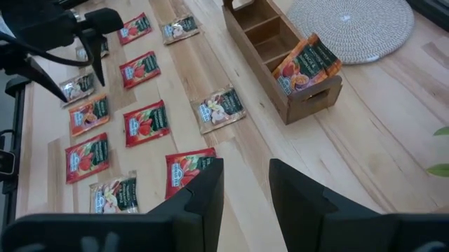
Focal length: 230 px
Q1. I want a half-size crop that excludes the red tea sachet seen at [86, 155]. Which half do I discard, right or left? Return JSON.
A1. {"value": "left"}

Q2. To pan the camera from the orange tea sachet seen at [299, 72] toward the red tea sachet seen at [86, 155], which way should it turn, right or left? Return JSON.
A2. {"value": "left"}

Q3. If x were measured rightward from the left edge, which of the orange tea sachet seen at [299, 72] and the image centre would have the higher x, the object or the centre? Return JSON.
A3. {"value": "the object"}

